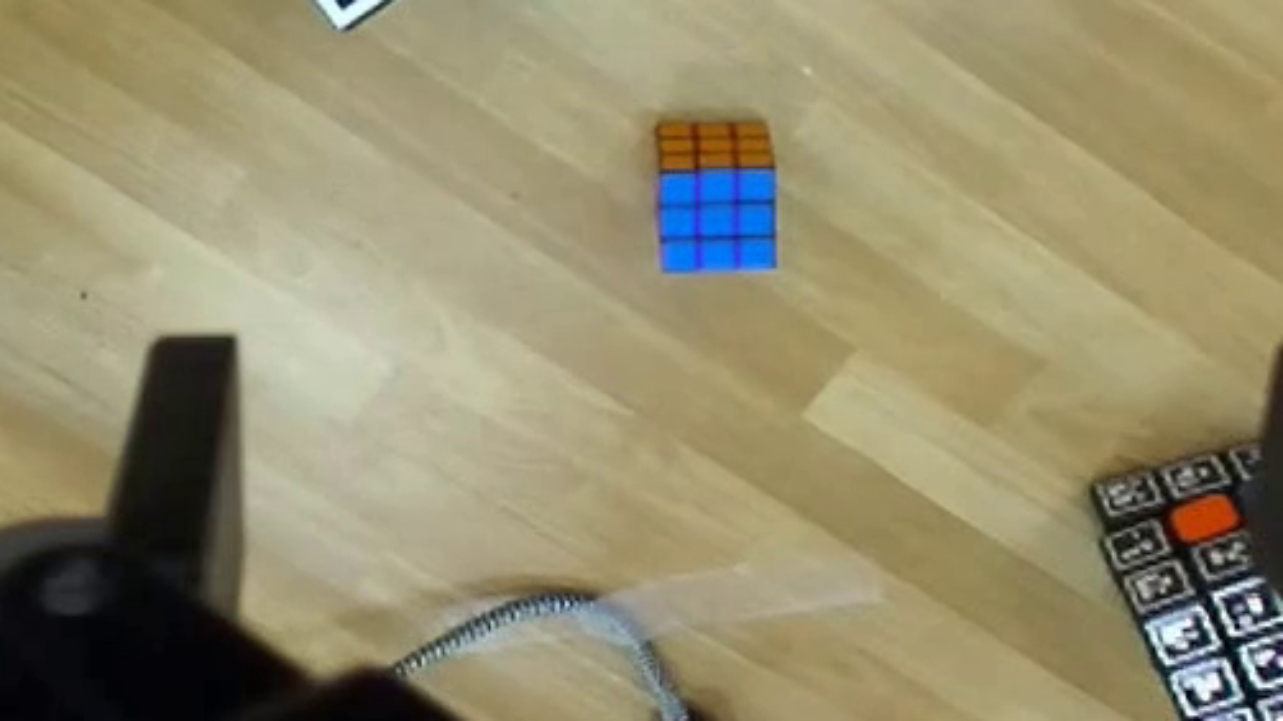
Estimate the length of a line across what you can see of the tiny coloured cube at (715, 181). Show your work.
Real size ≈ 4.0 cm
Endpoints: (715, 118), (715, 272)
Size in the image = 272 − 118 = 154 px
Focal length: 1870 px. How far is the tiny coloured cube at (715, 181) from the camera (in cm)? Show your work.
Distance = focal length × real size / size in the image = 1870 × 4.0 / 154 = 48.6 cm
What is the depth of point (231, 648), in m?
0.109
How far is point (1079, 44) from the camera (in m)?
0.485
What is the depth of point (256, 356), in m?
0.549
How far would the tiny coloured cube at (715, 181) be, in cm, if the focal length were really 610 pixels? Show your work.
Distance = focal length × real size / size in the image = 610 × 4.0 / 154 = 15.8 cm
